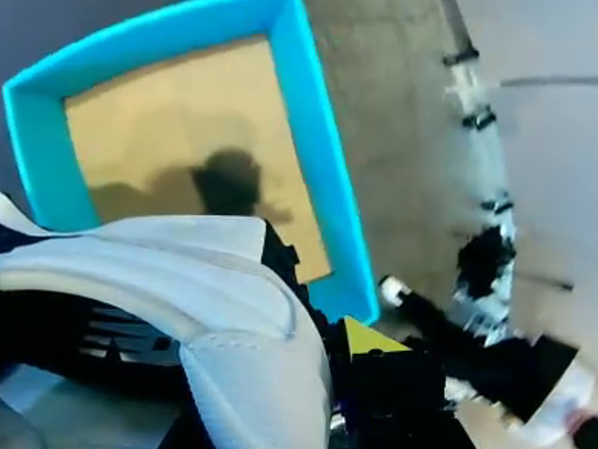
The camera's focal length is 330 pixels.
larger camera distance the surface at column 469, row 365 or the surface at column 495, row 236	The surface at column 495, row 236.
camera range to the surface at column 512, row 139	125.0 cm.
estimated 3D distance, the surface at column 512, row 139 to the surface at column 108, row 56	157.8 cm.
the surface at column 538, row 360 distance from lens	95.5 cm.
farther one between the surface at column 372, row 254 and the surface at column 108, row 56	The surface at column 372, row 254.
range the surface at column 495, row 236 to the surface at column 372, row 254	74.4 cm.
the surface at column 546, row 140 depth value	104.9 cm.
